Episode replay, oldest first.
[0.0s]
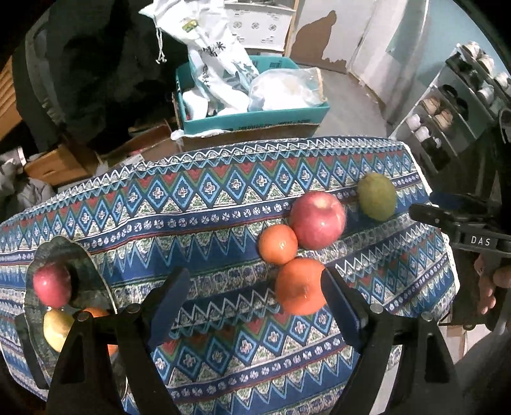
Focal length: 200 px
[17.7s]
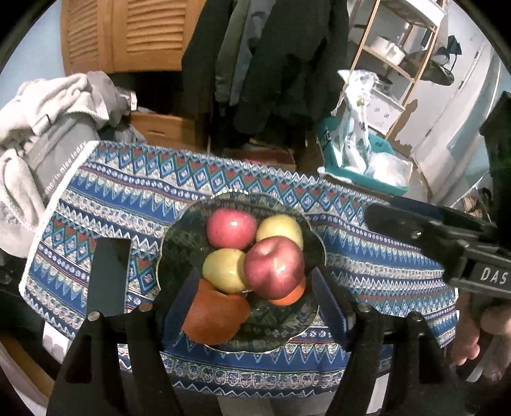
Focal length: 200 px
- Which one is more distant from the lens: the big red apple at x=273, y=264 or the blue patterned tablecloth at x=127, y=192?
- The blue patterned tablecloth is more distant.
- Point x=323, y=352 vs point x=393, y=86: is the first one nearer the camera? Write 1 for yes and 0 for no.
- 1
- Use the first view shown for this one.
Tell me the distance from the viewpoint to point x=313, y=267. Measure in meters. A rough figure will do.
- It's roughly 0.20 meters from the lens.
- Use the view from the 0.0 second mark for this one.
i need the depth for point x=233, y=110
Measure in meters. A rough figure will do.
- The camera is 0.39 meters from point x=233, y=110.
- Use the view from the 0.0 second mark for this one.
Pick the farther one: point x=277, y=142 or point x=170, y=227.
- I'd go with point x=277, y=142.
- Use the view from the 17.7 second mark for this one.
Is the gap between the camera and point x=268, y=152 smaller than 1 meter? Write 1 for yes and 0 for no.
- 1
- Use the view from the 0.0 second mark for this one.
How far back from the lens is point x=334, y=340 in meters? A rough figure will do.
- It's 0.21 meters away.
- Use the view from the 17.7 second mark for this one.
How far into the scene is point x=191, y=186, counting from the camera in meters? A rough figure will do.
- Around 0.35 meters.
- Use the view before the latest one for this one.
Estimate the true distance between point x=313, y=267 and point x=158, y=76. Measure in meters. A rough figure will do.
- Best guess: 0.49 meters.
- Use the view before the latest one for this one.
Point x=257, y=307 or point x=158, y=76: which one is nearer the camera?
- That's point x=257, y=307.
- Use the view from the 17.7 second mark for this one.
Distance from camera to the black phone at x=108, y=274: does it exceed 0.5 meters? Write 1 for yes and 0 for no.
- 0
